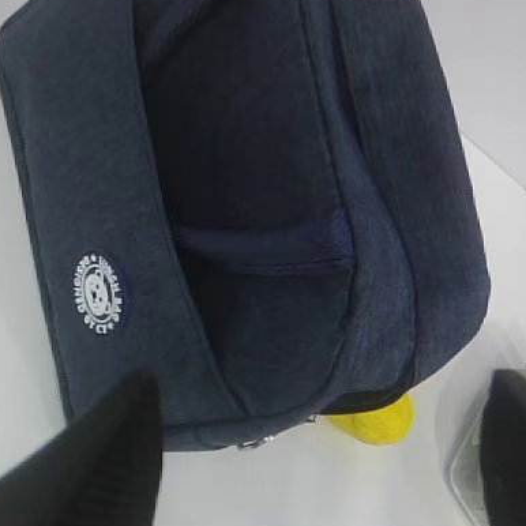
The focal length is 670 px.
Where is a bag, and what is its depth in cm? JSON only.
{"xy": [258, 168], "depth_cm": 23.3}
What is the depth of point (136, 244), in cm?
26.2
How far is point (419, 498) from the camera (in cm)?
48.7
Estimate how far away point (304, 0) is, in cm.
22.8
